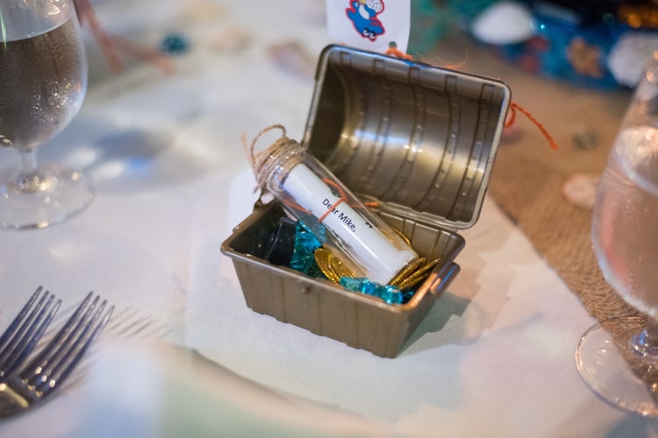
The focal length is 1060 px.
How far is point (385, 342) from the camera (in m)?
0.433
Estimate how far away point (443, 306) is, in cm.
46.7
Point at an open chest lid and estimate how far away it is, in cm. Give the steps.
Location: (406, 133)
Edge pixels: (315, 88), (489, 173)
Apparent span = sqrt((489 - 315)^2 + (173 - 88)^2) = 194 px
Actual span ≈ 9.0 cm
Distance = focal length * actual span / apparent span = 1060 * 9.0 / 194 = 49.2 cm
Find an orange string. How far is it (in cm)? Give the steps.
Location: (532, 119)
Edge pixels: (510, 108), (557, 145)
Apparent span = sqrt((557 - 510)^2 + (145 - 108)^2) = 60 px
Actual span ≈ 2.7 cm
Distance = focal length * actual span / apparent span = 1060 * 2.7 / 60 = 47.7 cm
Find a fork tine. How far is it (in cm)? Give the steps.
Location: (66, 347)
Edge pixels: (32, 390), (105, 300)
Apparent span = sqrt((105 - 32)^2 + (390 - 300)^2) = 116 px
Actual span ≈ 4.7 cm
Distance = focal length * actual span / apparent span = 1060 * 4.7 / 116 = 42.9 cm
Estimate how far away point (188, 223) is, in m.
0.511
